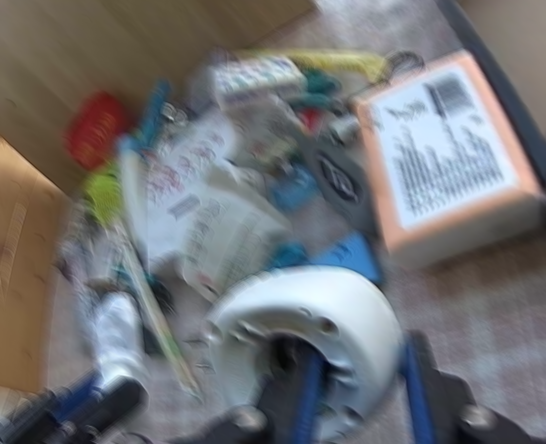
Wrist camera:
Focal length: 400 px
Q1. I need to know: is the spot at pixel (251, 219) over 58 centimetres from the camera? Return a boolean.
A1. false

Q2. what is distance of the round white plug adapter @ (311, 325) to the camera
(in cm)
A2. 10.5 centimetres

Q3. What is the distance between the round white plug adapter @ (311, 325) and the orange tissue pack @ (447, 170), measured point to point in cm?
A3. 12.2 centimetres

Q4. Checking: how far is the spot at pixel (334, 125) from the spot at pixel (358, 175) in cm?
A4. 9.7 centimetres

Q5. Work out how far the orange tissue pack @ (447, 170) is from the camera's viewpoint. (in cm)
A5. 18.3 centimetres

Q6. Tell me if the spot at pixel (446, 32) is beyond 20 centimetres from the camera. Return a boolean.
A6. true

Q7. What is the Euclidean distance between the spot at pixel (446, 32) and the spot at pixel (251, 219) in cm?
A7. 22.3 centimetres

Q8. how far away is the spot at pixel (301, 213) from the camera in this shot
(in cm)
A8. 30.0 centimetres

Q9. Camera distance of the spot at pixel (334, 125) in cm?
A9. 29.7 centimetres

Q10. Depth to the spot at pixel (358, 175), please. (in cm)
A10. 21.3 centimetres

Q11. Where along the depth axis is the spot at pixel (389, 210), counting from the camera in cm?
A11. 19.7 centimetres

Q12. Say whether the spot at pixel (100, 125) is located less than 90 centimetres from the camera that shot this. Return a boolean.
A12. true

